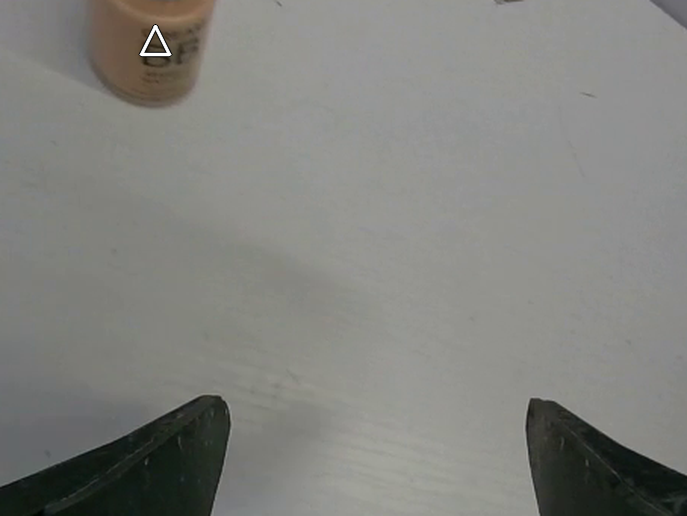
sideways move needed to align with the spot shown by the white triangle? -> left by 6.7 cm
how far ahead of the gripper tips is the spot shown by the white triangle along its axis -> 10.0 cm
